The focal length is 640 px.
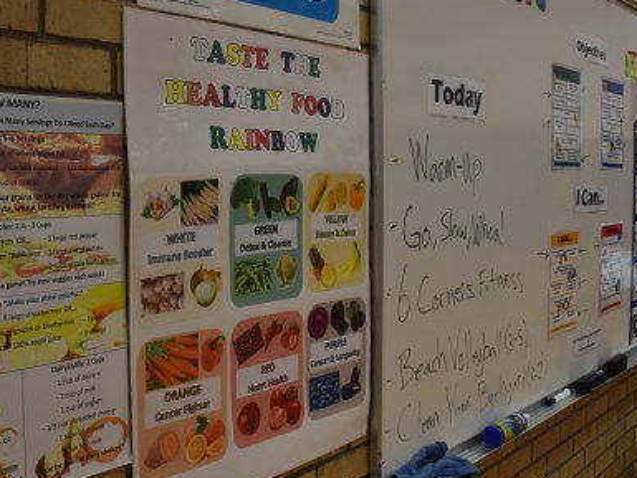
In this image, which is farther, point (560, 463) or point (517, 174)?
point (560, 463)

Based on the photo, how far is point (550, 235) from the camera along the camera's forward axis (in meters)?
2.08

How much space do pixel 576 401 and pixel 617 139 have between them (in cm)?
100

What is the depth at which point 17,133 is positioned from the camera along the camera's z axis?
886mm

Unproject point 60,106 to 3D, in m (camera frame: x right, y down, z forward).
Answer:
(-0.38, -0.19, 0.92)

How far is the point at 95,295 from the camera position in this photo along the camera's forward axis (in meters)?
0.98

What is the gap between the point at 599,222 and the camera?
7.78 ft

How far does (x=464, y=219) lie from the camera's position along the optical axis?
66.7 inches

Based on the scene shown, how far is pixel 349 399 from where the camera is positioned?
4.65ft

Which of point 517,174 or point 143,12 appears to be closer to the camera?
point 143,12

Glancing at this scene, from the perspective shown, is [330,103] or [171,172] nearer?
[171,172]

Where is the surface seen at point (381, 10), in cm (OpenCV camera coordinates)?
(14, -50, 140)

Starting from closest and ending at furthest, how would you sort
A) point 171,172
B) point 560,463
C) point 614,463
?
point 171,172
point 560,463
point 614,463

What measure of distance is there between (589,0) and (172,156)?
183 centimetres

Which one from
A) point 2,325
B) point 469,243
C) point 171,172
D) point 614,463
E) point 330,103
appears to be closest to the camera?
point 2,325

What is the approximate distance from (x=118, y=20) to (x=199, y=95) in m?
0.18

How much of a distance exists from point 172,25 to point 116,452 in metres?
0.69

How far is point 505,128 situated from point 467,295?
0.49 meters

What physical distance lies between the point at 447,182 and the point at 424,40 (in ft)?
1.16

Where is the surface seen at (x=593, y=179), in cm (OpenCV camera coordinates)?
(97, -21, 231)

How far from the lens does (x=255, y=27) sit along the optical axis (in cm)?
117

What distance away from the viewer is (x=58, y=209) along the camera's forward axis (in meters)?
0.93

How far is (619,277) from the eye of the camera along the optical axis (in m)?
2.54
